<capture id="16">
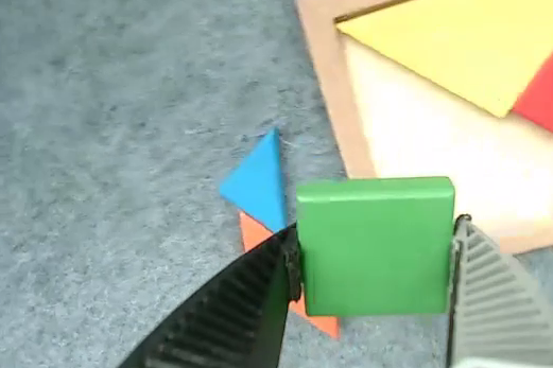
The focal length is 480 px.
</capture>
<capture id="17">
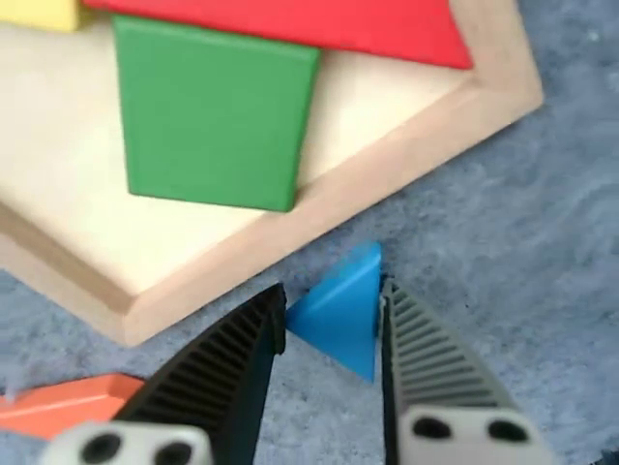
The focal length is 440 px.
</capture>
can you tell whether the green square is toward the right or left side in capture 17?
left
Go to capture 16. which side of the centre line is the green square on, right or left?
right
